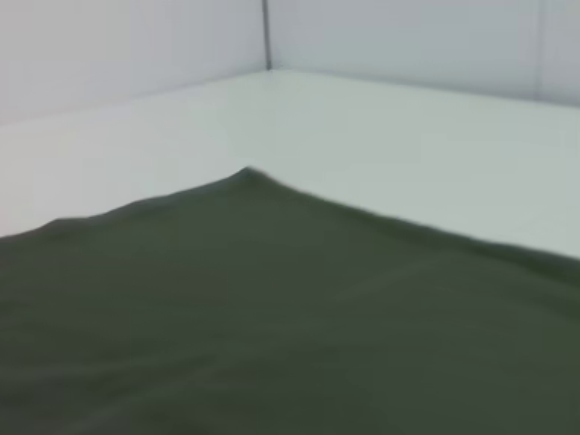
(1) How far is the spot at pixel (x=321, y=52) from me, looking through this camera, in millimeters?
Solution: Somewhere near 1139 mm.
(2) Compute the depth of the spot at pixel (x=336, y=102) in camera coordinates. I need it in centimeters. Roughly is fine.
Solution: Roughly 99 cm from the viewpoint.
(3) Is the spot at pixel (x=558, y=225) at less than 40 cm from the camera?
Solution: No
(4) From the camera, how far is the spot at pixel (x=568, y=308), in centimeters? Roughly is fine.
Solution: Approximately 45 cm.
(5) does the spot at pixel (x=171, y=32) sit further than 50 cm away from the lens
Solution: Yes
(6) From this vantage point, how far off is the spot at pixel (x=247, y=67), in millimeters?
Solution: Roughly 1177 mm.
